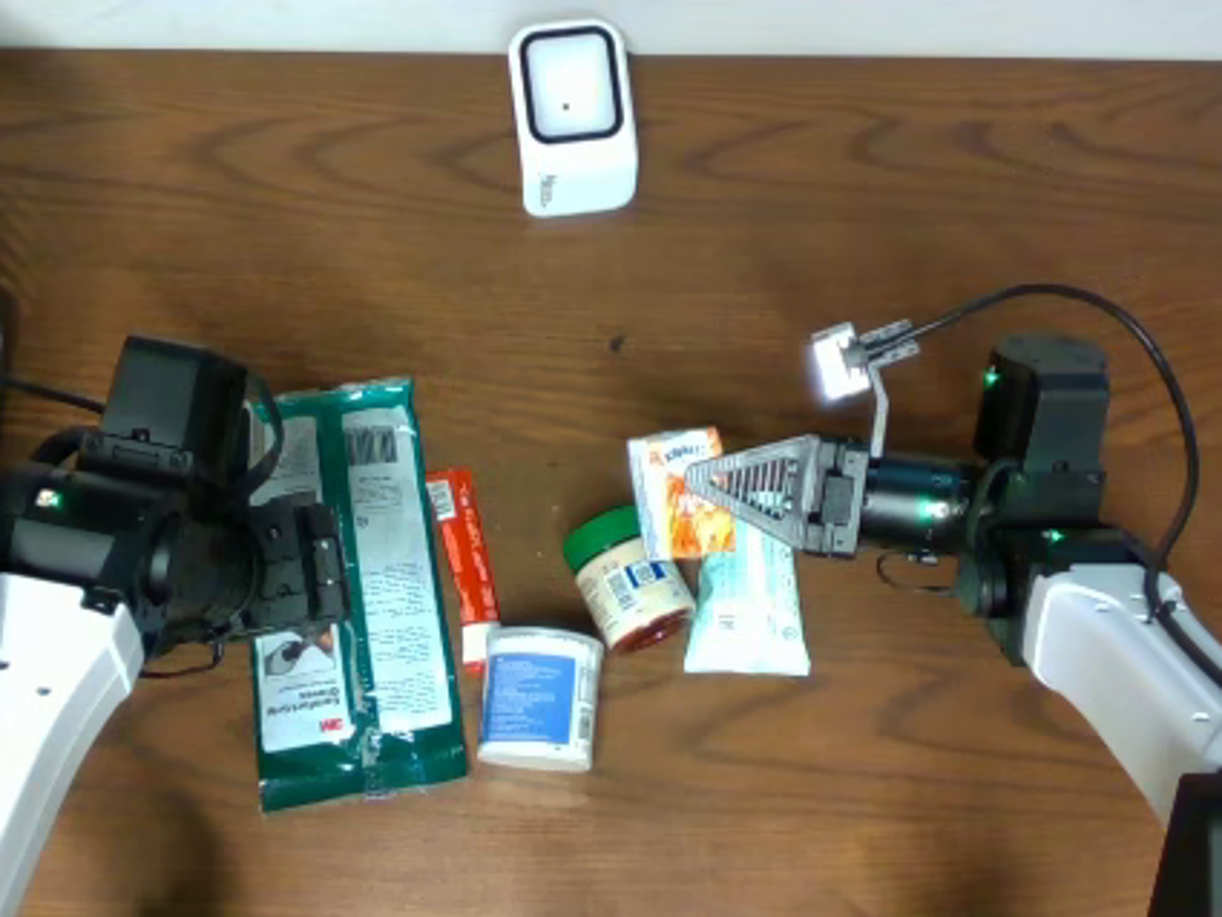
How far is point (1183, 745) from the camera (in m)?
0.499
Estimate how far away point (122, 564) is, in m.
0.501
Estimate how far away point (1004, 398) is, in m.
0.682
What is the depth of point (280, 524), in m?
0.689
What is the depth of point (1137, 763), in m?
0.541
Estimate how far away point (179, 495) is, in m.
0.538
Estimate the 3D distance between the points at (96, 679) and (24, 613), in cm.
3.6
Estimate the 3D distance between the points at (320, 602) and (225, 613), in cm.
5.6
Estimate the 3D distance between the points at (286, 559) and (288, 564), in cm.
0.3
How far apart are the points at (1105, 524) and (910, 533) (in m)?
0.099
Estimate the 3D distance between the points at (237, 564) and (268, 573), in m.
0.041
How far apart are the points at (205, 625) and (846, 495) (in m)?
0.363
